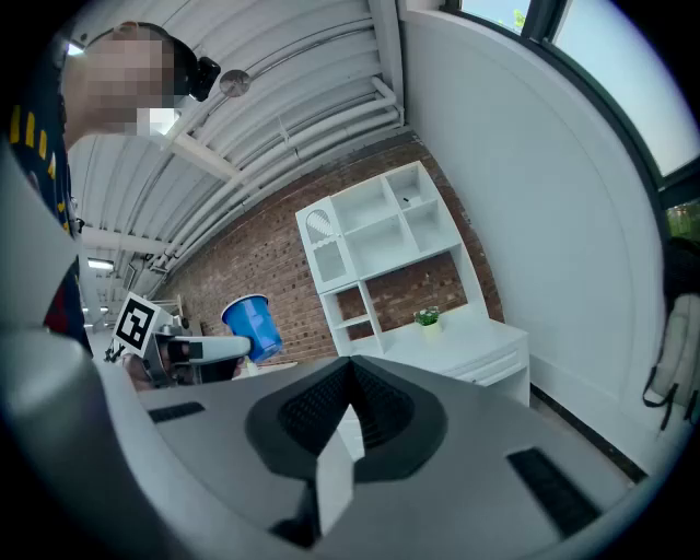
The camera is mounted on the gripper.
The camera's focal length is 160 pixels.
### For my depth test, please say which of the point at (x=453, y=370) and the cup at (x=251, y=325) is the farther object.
The point at (x=453, y=370)

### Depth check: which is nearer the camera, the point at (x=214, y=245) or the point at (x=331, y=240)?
The point at (x=331, y=240)

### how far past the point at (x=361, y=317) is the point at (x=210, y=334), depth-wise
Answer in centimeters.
72.7 centimetres

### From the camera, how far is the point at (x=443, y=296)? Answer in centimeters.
121.9 centimetres

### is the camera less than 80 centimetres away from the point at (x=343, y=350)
No

